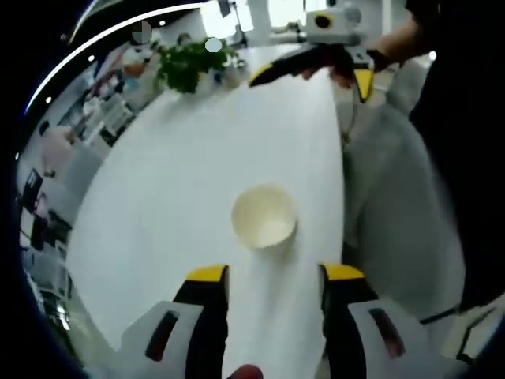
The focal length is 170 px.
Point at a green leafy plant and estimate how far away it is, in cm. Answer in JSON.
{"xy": [189, 63], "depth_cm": 44.5}
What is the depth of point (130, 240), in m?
0.32
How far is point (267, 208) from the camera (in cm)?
19.1
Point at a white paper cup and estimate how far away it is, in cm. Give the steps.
Position in the image: (264, 214)
Endpoints: (232, 224), (294, 208)
Span in the image = √((294 - 232)² + (224 - 208)²) = 64 px
True span ≈ 7.0 cm
Distance = focal length · true span / span in the image = 170 · 7.0 / 64 = 18.6 cm
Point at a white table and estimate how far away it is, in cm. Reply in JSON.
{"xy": [197, 158], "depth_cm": 41.6}
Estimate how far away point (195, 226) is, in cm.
31.3
